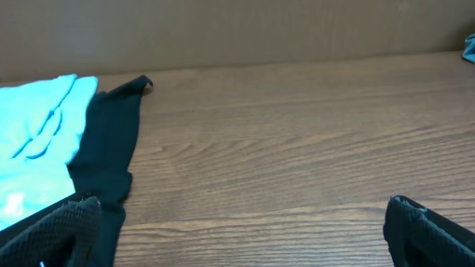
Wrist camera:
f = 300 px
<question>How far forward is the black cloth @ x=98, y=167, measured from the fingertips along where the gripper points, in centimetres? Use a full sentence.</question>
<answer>The black cloth @ x=98, y=167 lies ahead of the gripper tips, along the gripper axis, by 21.1 centimetres.</answer>
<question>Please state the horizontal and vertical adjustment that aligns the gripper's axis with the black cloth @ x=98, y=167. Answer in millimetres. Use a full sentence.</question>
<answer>Aligning the claw with the black cloth @ x=98, y=167 in gripper coordinates takes 170 millimetres to the left and 155 millimetres down.</answer>
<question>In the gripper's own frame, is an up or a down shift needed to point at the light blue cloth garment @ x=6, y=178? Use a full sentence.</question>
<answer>To aim directly at the light blue cloth garment @ x=6, y=178, the end effector must shift, in its own frame, down.</answer>
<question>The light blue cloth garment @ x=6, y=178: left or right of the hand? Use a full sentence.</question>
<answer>Relative to the gripper, the light blue cloth garment @ x=6, y=178 is on the left.</answer>
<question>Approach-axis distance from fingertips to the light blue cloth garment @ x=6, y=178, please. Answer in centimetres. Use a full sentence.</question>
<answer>In the pointing direction, the distance still to close between the jaws and the light blue cloth garment @ x=6, y=178 is 17.2 centimetres.</answer>
